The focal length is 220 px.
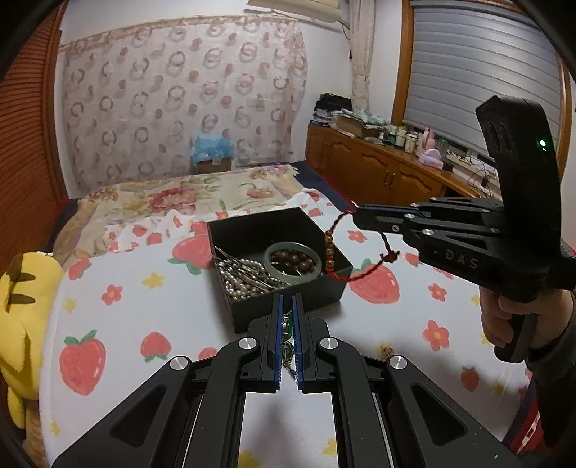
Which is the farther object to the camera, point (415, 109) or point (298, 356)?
point (415, 109)

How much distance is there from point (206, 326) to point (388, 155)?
5.063ft

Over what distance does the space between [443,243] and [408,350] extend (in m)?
0.168

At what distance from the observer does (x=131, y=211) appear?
0.882 metres

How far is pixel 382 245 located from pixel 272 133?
6.381ft

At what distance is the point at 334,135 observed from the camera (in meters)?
1.792

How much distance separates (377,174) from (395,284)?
1.407 m

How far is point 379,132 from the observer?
1.531 meters

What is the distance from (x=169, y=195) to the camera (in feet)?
3.373

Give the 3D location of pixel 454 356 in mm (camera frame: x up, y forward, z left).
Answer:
(-137, 186, -204)

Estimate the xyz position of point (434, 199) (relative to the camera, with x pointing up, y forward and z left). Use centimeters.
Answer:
(3.9, 15.9, -12.7)

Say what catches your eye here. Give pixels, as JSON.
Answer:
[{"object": "matt black plastic box", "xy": [288, 299]}]

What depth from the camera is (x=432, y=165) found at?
1.153 m

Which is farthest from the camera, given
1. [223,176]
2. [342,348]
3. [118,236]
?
[223,176]

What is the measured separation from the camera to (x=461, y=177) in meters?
1.177

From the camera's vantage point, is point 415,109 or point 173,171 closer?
point 415,109

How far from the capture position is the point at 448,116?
3.784 ft

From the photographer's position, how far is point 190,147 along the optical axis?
68.38 inches
